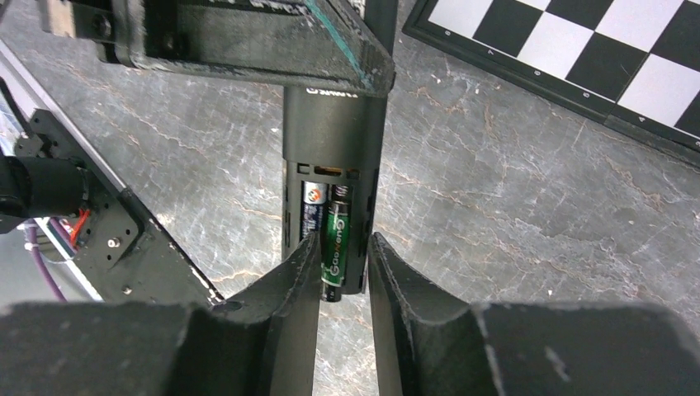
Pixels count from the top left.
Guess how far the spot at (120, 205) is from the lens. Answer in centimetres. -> 37.5
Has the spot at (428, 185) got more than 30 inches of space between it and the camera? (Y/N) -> N
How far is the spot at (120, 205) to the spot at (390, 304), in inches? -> 15.3
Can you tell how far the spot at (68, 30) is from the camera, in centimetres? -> 9.7
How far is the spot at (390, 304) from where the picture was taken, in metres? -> 0.079
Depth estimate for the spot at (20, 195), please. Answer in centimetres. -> 32.2
